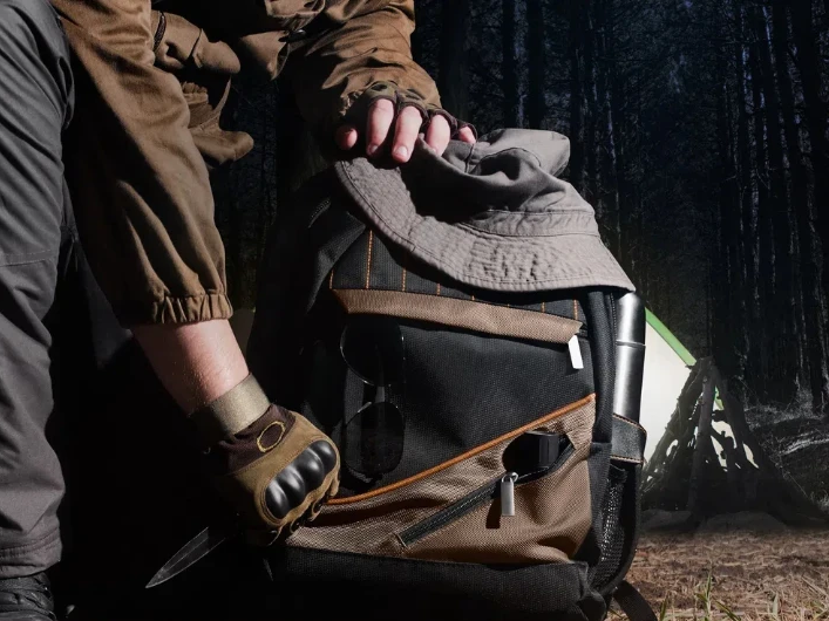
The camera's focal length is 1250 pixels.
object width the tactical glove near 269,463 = 10.3 cm.
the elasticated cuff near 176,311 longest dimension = 10.0 cm.
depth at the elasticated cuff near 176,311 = 106.9 cm.
